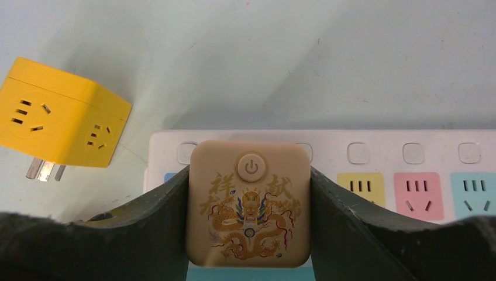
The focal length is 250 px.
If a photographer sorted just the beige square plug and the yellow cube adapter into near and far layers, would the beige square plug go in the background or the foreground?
The foreground
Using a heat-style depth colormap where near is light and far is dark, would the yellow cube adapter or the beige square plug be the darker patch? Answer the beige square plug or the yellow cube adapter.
The yellow cube adapter
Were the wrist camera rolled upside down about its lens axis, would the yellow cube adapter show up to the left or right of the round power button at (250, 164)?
Right
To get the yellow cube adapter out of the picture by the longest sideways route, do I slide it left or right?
Right
